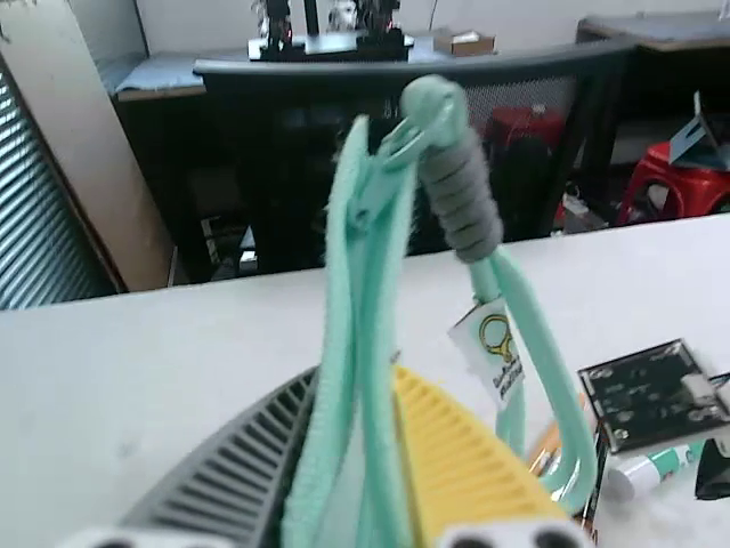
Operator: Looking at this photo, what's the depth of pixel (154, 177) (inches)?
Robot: Its depth is about 56.6 in.
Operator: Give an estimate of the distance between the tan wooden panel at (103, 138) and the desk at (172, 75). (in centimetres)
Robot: approx 40.5 cm
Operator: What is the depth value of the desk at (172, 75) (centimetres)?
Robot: I'd say 146.1 cm.
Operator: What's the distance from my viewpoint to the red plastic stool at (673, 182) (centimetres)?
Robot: I'd say 156.2 cm.
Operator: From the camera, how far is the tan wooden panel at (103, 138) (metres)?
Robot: The depth is 1.152 m.
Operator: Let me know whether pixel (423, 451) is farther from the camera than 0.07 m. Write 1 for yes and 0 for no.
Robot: 1
